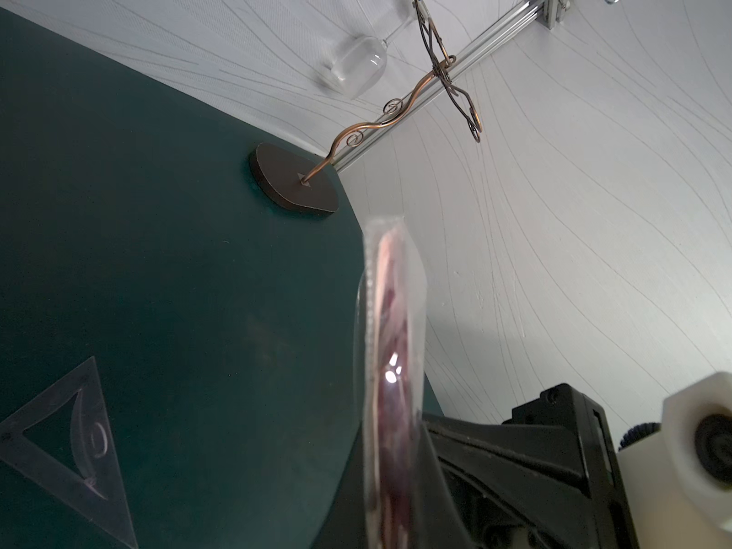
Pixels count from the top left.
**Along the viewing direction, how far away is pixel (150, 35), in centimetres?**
39.0 cm.

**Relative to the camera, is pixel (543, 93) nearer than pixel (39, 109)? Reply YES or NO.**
NO.

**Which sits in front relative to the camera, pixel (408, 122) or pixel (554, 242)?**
Pixel (554, 242).

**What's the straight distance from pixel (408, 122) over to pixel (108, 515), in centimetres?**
77.7 cm.

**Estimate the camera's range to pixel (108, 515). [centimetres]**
22.4 cm.

